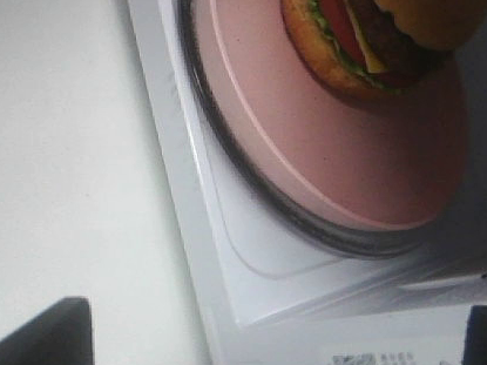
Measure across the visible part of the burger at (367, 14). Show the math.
Real size ≈ 11.2 cm
Endpoints: (283, 14), (486, 14)
Apparent size = 486 − 283 = 203 px
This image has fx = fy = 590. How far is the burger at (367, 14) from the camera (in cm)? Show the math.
Distance from the camera = focal length × real size ÷ apparent size = 590 × 11.2 ÷ 203 = 32.6 cm
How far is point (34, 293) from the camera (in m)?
0.259
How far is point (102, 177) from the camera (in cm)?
29.5
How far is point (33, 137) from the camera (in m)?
0.282
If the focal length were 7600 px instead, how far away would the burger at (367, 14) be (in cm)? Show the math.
Distance from the camera = focal length × real size ÷ apparent size = 7600 × 11.2 ÷ 203 = 419.3 cm
